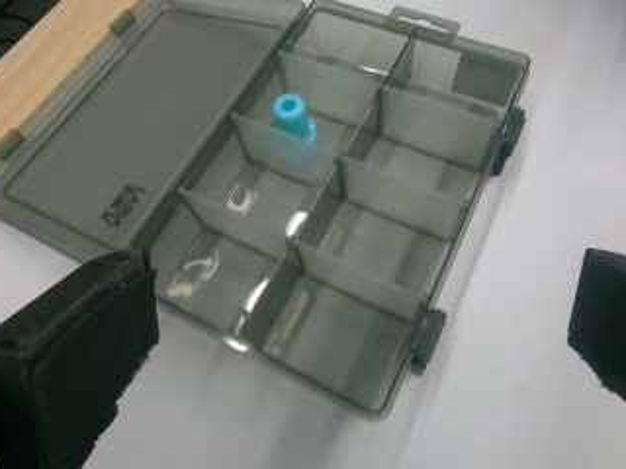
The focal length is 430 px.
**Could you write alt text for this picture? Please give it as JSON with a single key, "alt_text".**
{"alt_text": "An open, see-through grey compartment box on a white surface, with a small bright blue object in one of its sections."}

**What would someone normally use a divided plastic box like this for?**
It is normally used for storing and sorting small items in separate compartments.

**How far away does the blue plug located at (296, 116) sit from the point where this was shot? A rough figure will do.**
0.22 meters

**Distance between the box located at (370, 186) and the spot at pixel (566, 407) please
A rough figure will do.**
0.14 meters

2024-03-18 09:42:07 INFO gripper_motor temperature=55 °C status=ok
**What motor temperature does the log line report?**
The log line reports a gripper motor temperature of 55 °C.

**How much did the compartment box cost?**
Can't tell from the photo.

